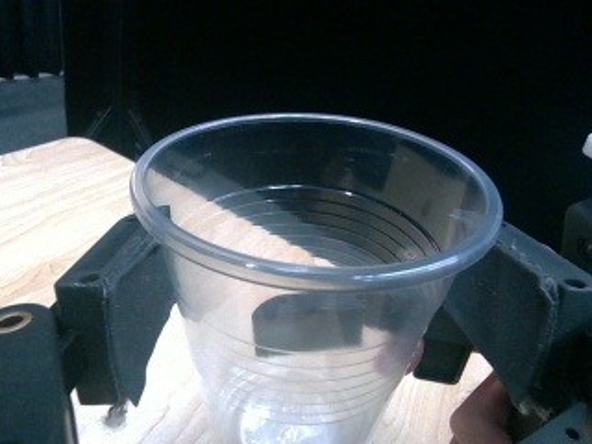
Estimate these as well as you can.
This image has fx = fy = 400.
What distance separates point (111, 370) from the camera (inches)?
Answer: 2.8
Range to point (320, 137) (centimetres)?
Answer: 12.8
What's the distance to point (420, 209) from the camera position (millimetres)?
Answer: 112
